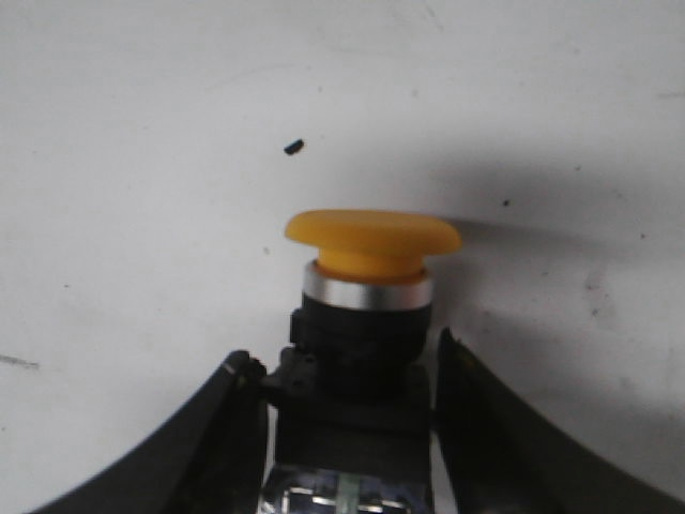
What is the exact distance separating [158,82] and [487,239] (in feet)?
0.35

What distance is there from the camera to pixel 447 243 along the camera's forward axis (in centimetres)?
12.3

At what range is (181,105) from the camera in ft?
0.52

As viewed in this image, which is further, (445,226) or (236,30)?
(236,30)

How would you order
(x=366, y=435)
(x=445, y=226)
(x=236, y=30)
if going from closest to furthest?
1. (x=366, y=435)
2. (x=445, y=226)
3. (x=236, y=30)

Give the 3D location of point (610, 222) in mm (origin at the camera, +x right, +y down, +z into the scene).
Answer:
(70, -6, 138)

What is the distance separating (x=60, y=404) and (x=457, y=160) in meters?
0.15

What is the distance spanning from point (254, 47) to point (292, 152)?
3.2 centimetres

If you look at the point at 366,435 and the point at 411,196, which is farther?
the point at 411,196

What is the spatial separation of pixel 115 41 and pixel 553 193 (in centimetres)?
13.6

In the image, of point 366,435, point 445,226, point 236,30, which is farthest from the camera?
point 236,30

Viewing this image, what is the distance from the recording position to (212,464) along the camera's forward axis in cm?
7.3

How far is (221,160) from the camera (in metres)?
0.16

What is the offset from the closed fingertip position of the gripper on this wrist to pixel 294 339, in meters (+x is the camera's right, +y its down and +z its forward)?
(-0.013, -0.011, 0.001)

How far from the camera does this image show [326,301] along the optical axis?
0.11 meters

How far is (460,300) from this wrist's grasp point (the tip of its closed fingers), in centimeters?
4.6

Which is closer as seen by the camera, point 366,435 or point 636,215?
point 366,435

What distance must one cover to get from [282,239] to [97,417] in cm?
8.4

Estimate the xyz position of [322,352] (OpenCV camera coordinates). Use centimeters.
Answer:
(-0.3, 2.2, 10.8)

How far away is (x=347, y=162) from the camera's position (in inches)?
5.92

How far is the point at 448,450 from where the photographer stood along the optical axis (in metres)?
0.07

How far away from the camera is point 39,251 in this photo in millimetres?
171

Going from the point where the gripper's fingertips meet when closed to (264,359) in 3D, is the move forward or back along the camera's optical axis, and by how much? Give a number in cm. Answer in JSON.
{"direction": "forward", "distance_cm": 4.2}

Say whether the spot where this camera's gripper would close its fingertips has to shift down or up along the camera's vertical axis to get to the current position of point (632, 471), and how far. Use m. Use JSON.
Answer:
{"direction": "down", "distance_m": 0.028}

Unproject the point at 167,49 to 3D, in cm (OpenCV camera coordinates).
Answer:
(-5.1, -5.8, 15.9)

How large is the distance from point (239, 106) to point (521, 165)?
0.268 feet

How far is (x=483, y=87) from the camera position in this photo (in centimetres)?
14.2
